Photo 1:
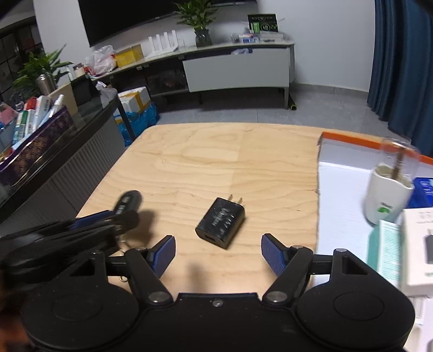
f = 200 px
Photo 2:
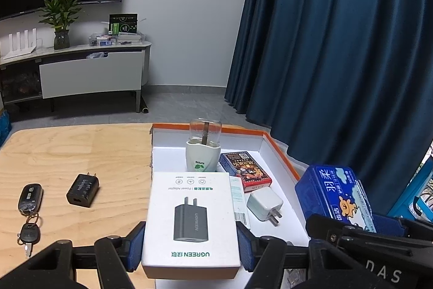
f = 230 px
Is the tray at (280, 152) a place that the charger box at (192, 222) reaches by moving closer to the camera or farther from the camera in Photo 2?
farther

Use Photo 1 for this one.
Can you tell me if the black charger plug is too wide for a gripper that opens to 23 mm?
yes

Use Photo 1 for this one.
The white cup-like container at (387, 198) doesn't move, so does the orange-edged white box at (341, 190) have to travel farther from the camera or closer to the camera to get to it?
closer

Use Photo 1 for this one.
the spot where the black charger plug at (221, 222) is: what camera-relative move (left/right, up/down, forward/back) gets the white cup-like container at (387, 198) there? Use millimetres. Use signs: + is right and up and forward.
[-164, -23, +46]

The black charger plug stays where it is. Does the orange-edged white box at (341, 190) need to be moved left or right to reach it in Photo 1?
left

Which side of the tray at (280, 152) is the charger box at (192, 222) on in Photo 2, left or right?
left

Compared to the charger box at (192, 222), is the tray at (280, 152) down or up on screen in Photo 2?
up

